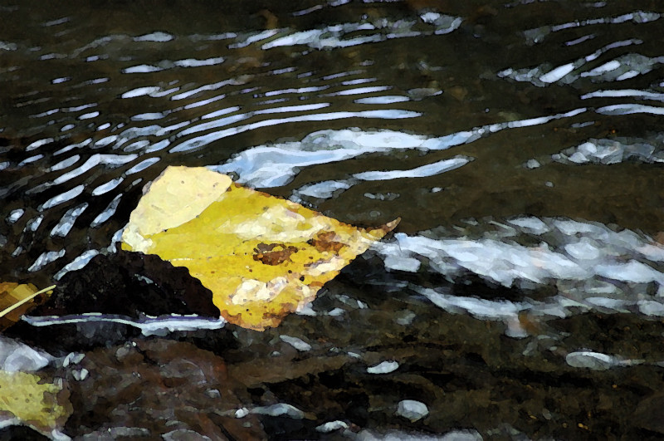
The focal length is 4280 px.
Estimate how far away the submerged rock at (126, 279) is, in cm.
120.3
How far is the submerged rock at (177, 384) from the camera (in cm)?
119.0
